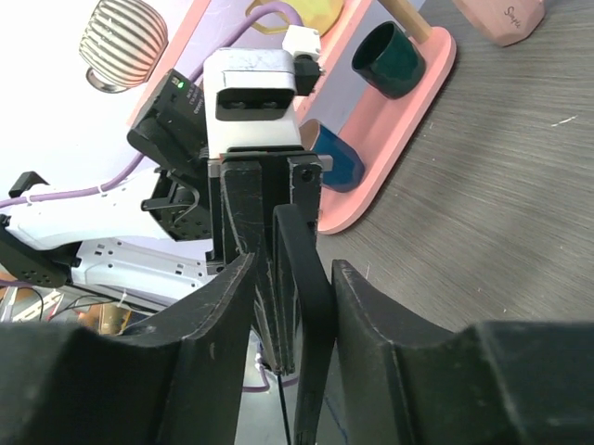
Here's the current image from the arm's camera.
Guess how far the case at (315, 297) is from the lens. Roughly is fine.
Depth: 13 cm.

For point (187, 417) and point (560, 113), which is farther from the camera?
Point (560, 113) sits farther back.

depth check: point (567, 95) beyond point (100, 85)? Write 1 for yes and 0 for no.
0

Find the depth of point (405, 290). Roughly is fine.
Approximately 46 cm.

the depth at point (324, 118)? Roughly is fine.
Around 78 cm.

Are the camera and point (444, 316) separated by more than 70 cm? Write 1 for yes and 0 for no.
0

